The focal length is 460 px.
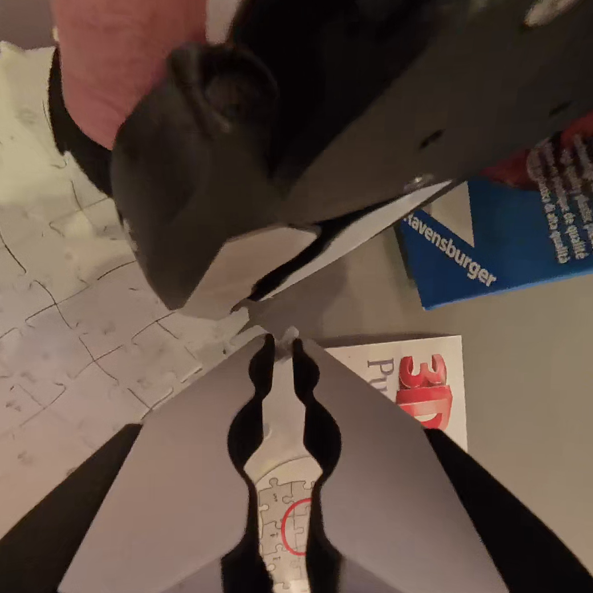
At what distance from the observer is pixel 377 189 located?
78 millimetres

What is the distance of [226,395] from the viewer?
0.101m

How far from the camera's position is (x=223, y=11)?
0.186ft

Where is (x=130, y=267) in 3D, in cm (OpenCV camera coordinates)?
(-6.0, -0.9, 17.1)

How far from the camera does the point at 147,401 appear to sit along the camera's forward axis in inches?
6.42

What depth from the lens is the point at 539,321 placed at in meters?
0.200

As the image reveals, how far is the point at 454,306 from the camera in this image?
196 millimetres

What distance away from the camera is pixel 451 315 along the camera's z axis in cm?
19.5

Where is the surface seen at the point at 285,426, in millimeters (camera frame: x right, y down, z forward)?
(-4, 54, 180)

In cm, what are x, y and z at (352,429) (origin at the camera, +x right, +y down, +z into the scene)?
(1.1, 2.8, 9.1)

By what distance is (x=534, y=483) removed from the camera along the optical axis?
19.2 centimetres

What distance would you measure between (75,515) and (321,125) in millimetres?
67

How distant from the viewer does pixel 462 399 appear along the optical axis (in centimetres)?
19.2
